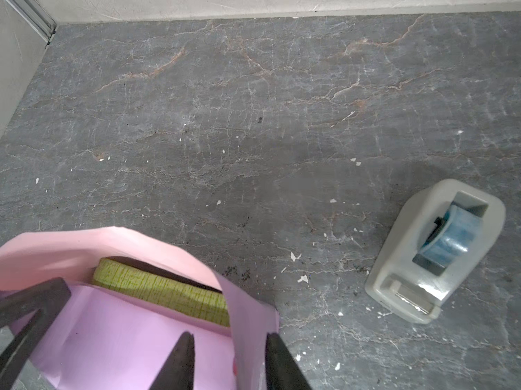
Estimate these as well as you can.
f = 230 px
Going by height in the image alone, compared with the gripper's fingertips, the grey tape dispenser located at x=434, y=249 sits higher.
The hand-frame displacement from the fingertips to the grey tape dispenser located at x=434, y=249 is 16.9 cm to the right, 2.6 cm down and 9.3 cm forward.
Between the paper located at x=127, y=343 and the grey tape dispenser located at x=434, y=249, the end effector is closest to the paper.
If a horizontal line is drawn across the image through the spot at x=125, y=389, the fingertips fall above it.
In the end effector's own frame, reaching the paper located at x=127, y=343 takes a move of 5.9 cm to the left, 4.2 cm down and 2.9 cm forward.
